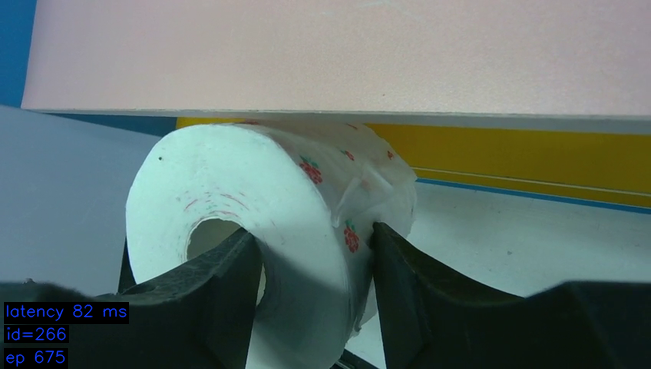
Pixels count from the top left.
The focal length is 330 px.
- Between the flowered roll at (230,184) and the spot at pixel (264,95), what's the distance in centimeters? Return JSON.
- {"answer_cm": 3.5}
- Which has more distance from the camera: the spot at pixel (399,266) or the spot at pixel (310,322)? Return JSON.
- {"answer": "spot at pixel (310,322)"}
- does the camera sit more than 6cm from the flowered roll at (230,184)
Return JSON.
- {"answer": true}
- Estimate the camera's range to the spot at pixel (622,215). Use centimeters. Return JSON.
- {"answer_cm": 35.3}
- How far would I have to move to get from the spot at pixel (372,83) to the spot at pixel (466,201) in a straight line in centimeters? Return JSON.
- {"answer_cm": 40.8}
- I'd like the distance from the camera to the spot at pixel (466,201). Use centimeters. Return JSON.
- {"answer_cm": 44.5}
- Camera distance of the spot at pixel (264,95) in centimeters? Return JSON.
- {"answer_cm": 10.4}
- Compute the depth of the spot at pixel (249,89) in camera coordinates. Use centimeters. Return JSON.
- {"answer_cm": 10.9}
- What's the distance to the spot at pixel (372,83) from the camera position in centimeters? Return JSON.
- {"answer_cm": 8.3}
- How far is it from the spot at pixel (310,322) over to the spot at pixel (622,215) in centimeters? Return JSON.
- {"answer_cm": 40.2}
